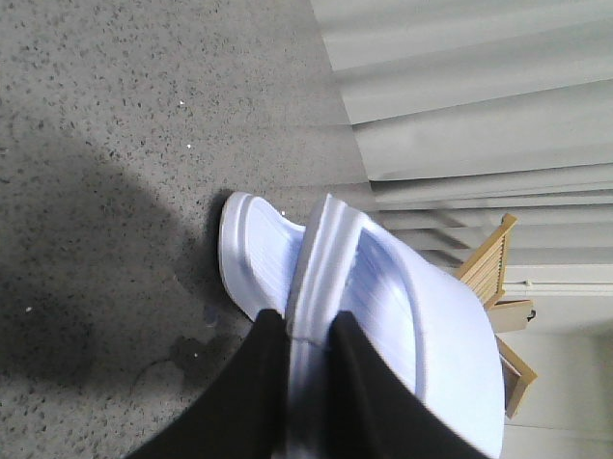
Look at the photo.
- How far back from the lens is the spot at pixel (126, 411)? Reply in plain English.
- Seen from the camera, the spot at pixel (126, 411) lies at a depth of 0.248 m.
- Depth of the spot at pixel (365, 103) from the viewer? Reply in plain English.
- From the lens, the spot at pixel (365, 103) is about 0.755 m away.
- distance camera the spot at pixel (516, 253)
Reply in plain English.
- The scene depth at the spot at pixel (516, 253) is 1.212 m.
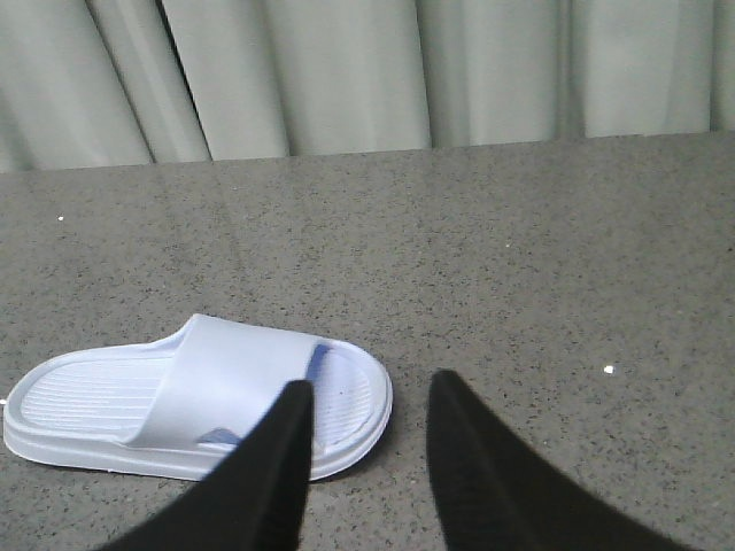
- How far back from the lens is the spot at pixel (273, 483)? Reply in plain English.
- Seen from the camera, the spot at pixel (273, 483) lies at a depth of 0.076 m.
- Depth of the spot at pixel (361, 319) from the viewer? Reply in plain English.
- From the lens, the spot at pixel (361, 319) is about 0.417 m away.
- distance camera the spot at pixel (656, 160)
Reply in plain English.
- The scene depth at the spot at pixel (656, 160) is 0.559 m.
